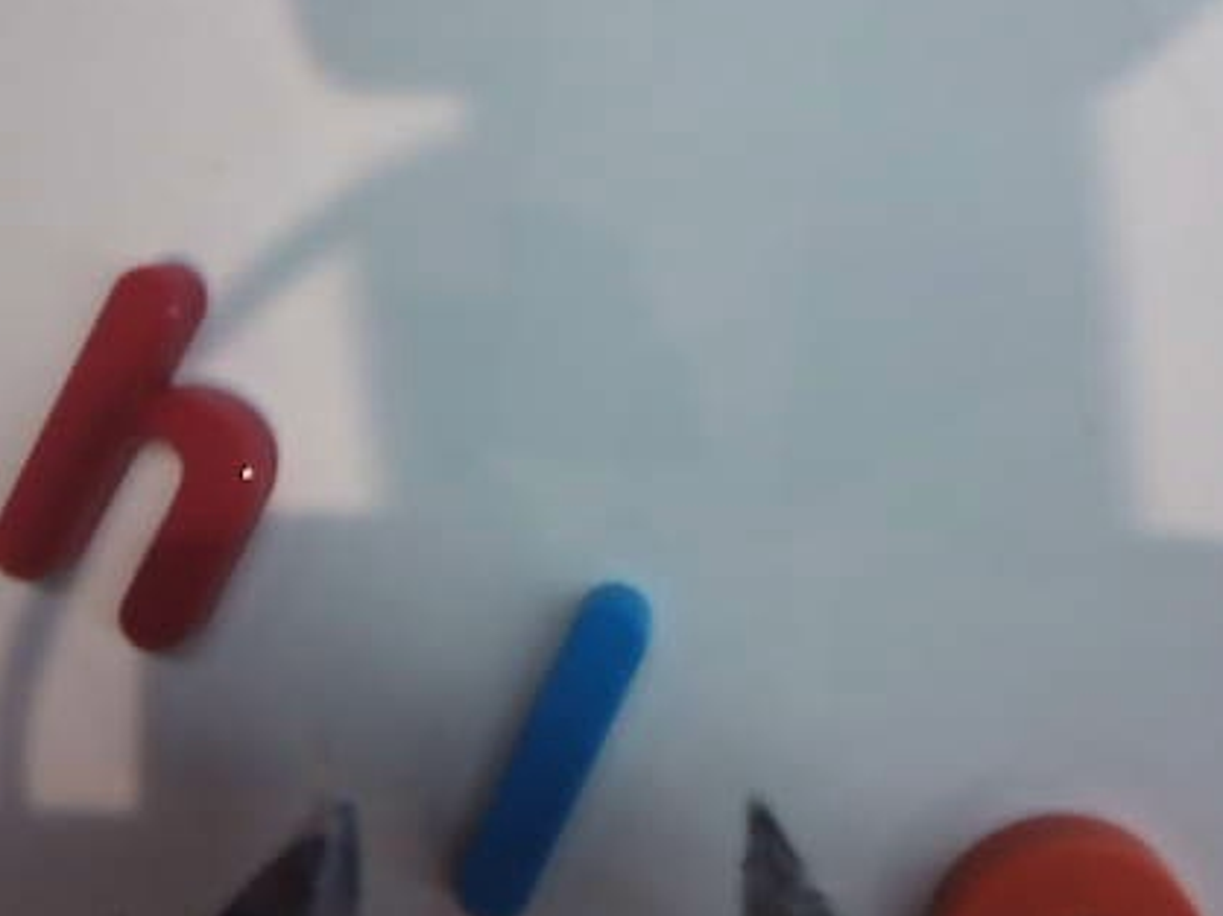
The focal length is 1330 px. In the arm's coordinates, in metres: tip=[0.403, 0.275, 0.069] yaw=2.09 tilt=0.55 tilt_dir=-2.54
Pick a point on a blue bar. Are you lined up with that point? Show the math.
Blue bar: at (554, 744)
Going straight down, the gripper lands at: (591, 720)
Gap right in the image ~ -0.003 m
Gap up in the image ~ -0.002 m
Image right, in the arm's axes = (cos(yaw), sin(yaw)) = (cos(2.09), sin(2.09)) = (-0.496, 0.868)
Image up, in the arm's axes = (-sin(yaw), cos(yaw)) = (-0.868, -0.496)
Move = gap right * image right + gap up * image up = -0.003 * (-0.496, 0.868) + (-0.002) * (-0.868, -0.496) = (0.003, -0.002) m
New position = tip + move = (0.403, 0.275) + (0.003, -0.002) = (0.406, 0.273) m
Distance to move = sqrt(0.003**2 + (-0.002)**2) = 0.004 m
Lined up (within 0.02 m)? 0.004 < 0.02, so yes
